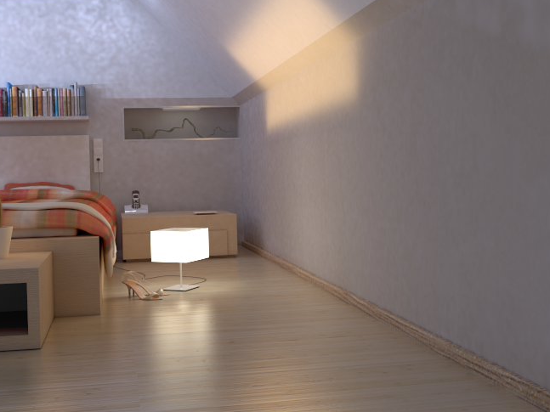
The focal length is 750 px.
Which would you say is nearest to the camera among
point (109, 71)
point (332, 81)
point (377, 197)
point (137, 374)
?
point (137, 374)

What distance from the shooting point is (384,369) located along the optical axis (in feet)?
7.97

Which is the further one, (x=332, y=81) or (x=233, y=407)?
(x=332, y=81)

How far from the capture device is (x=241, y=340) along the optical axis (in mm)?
2897

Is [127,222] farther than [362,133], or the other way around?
[127,222]

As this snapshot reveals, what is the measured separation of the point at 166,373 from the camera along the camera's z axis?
8.00 ft

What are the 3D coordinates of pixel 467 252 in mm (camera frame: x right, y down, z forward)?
(614, 149, 2443)

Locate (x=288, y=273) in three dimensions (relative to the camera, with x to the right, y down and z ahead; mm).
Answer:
(84, 424, 4734)

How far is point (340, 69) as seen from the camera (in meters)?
3.69

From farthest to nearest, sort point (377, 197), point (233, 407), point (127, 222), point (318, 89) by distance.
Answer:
point (127, 222)
point (318, 89)
point (377, 197)
point (233, 407)

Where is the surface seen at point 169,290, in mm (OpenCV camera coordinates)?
(-583, 464, 4161)

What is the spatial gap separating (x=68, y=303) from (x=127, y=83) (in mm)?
3348

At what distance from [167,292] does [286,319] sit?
1031 mm

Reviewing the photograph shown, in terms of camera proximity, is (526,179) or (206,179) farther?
(206,179)

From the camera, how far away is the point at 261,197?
5.79 metres

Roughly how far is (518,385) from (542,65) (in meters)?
0.87

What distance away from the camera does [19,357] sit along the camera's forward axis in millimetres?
2689

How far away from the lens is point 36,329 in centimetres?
280

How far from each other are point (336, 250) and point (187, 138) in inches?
118

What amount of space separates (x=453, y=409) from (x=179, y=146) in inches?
189

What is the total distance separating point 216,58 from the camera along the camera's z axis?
19.3ft

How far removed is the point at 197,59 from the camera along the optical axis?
644 cm

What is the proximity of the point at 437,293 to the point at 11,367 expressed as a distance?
1.49m
